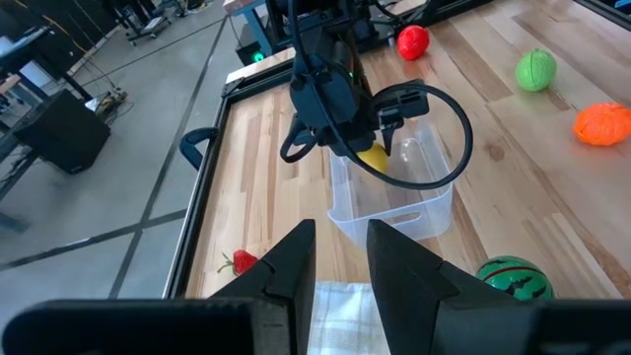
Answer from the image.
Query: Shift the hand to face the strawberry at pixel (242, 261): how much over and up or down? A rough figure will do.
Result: 120 mm left / 210 mm down
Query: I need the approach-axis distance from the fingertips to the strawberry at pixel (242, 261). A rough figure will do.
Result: ~293 mm
